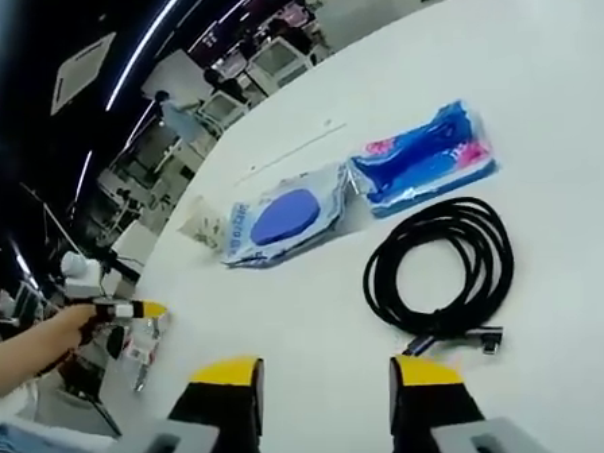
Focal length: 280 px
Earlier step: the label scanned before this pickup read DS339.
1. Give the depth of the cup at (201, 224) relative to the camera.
41.7 centimetres
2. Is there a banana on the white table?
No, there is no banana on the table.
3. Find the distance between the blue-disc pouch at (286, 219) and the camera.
35.0 centimetres
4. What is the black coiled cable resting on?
The white table.
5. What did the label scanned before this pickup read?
DS339
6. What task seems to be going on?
A gripper seems to be picking up or tidying items on a white table.
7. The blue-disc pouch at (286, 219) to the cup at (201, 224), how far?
15.1 centimetres
